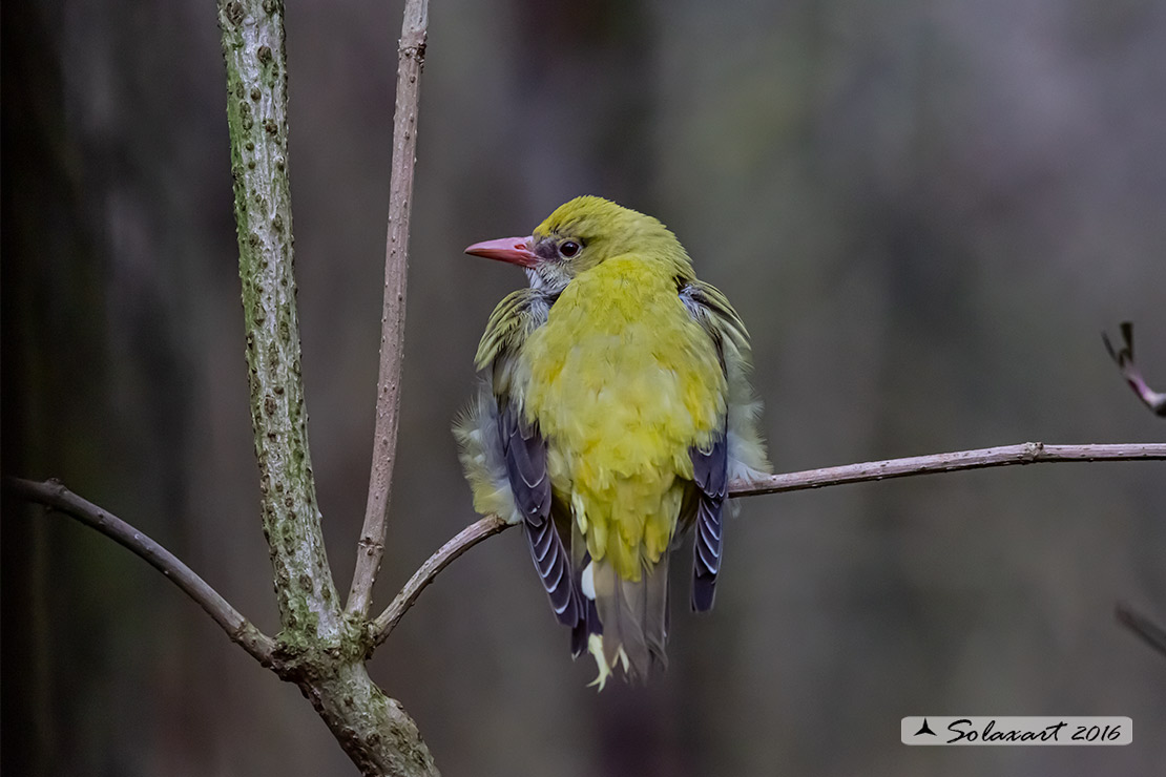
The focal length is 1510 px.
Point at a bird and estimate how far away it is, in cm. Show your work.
Location: (611, 423)
Endpoints: (590, 195), (628, 678)
Apparent size = √((628 − 590)² + (678 − 195)²) = 484 px
Physical size ≈ 20.0 cm
Depth = focal length × physical size / apparent size = 1510 × 20.0 / 484 = 62.4 cm
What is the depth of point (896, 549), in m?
0.800
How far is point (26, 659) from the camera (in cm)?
57.2
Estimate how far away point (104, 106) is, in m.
0.626
